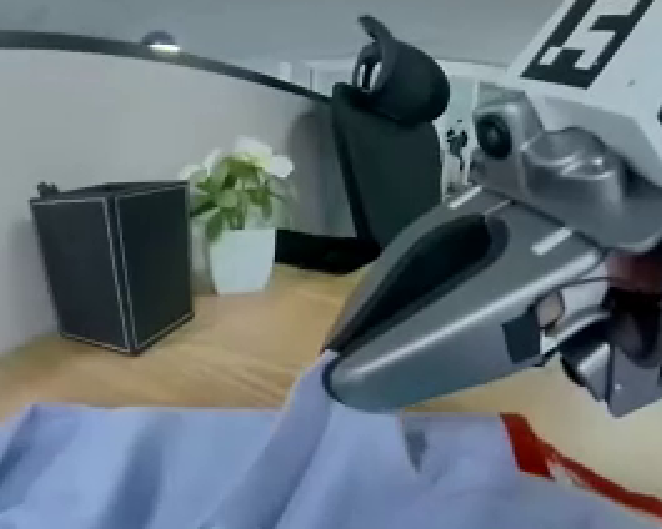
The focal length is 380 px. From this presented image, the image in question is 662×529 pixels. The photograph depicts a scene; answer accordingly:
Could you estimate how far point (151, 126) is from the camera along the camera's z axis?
14.33 inches

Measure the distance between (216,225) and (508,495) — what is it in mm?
309

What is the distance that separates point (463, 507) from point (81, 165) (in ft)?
1.192

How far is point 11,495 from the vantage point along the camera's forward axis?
3.92 inches

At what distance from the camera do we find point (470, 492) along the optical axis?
159 mm

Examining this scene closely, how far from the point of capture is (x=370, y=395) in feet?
0.492

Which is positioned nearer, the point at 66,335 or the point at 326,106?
the point at 66,335

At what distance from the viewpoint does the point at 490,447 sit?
19.3 centimetres

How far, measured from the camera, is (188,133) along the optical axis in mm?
418

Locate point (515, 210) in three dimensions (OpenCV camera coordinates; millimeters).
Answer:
(78, -25, 171)

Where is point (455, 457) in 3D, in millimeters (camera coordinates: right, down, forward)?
(69, 92, 181)

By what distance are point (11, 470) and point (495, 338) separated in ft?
0.697

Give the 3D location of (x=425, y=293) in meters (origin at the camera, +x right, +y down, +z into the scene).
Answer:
(0.047, 0.013, 0.197)

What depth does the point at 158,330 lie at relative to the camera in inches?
10.73

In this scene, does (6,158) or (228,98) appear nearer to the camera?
(6,158)

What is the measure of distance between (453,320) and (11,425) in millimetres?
208

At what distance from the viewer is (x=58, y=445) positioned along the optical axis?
0.450 feet

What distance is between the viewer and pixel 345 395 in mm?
153

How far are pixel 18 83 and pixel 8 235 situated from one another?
11.9 cm

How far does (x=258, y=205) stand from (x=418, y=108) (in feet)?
2.021

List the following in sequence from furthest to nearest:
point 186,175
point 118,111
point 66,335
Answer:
1. point 186,175
2. point 118,111
3. point 66,335

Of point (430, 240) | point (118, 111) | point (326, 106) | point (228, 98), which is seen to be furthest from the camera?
point (326, 106)

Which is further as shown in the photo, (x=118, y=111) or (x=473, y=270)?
(x=118, y=111)
